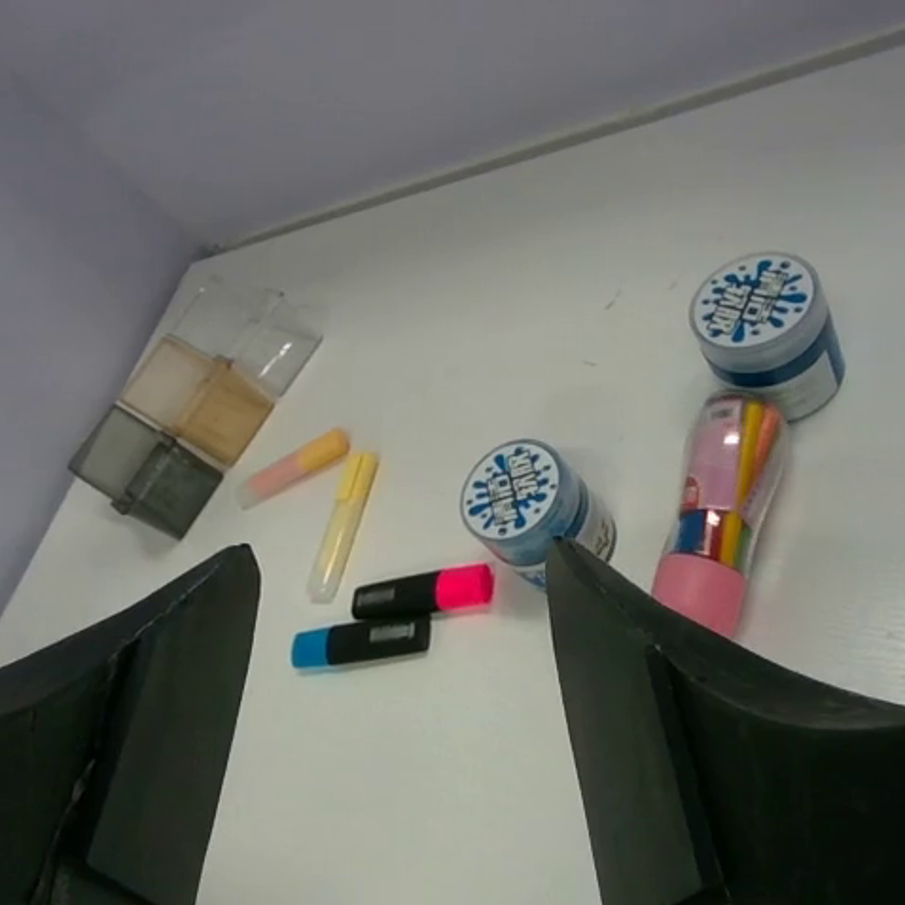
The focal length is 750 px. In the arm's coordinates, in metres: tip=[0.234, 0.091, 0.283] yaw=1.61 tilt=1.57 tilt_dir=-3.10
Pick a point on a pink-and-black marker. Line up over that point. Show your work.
Pink-and-black marker: at (451, 587)
Spot straight below the gripper: (755, 831)
Error right in the picture: about -0.136 m
Error up in the picture: about 0.152 m
Picture right, in the arm's axes = (cos(yaw), sin(yaw)) = (cos(1.61), sin(1.61)) = (-0.039, 0.999)
Picture up, in the arm's axes = (-sin(yaw), cos(yaw)) = (-0.999, -0.039)
Move = error right * picture right + error up * picture up = -0.136 * (-0.039, 0.999) + 0.152 * (-0.999, -0.039) = (-0.147, -0.142) m
Target = tip + move = (0.234, 0.091) + (-0.147, -0.142) = (0.087, -0.051) m
Length of the move = sqrt((-0.147)^2 + (-0.142)^2) = 0.204 m
Lined up already (within 0.02 m)? 0.204 >= 0.02, so no
